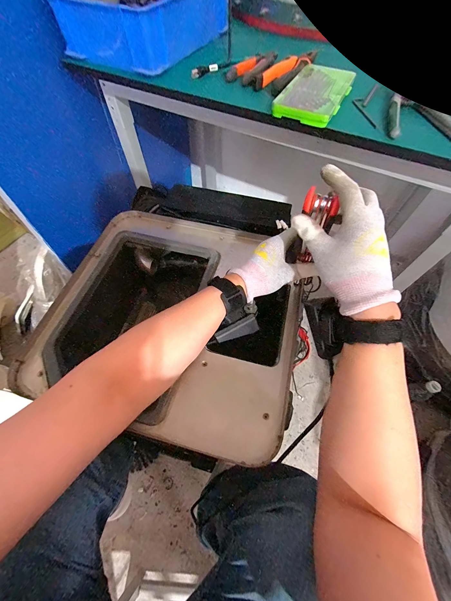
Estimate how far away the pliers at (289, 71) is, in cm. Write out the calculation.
Edge pixels: (272, 93), (316, 52)
Physical span across the line of sight ≈ 11.9 cm
Span in pixels = sqrt((316 - 272)^2 + (93 - 52)^2) = 60 px
Focal length ≈ 250 px
Depth = focal length * physical span / span in pixels = 250 * 11.9 / 60 = 49.6 cm
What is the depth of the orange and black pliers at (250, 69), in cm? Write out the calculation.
Edge pixels: (225, 80), (276, 57)
Physical span across the line of sight ≈ 11.6 cm
Span in pixels = sqrt((276 - 225)^2 + (80 - 57)^2) = 56 px
Depth = focal length * physical span / span in pixels = 250 * 11.6 / 56 = 51.8 cm
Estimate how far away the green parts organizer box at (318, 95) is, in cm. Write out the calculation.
Edge pixels: (272, 114), (355, 73)
Physical span across the line of sight ≈ 16.6 cm
Span in pixels = sqrt((355 - 272)^2 + (114 - 73)^2) = 93 px
Depth = focal length * physical span / span in pixels = 250 * 16.6 / 93 = 44.6 cm
